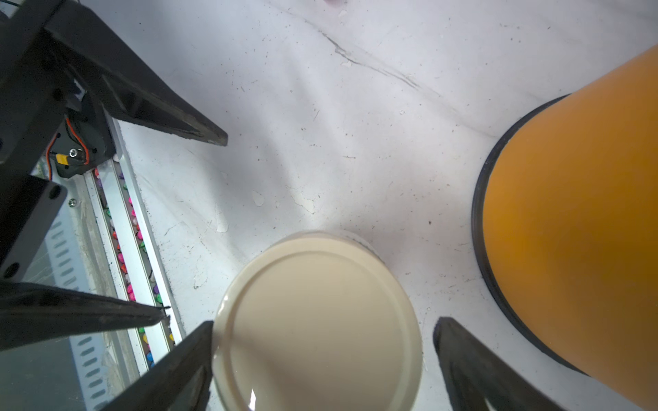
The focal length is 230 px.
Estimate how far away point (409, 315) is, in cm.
8.5
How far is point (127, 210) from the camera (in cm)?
26.8
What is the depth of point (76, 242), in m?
0.271
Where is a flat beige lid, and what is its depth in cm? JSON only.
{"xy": [317, 320], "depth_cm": 8.8}
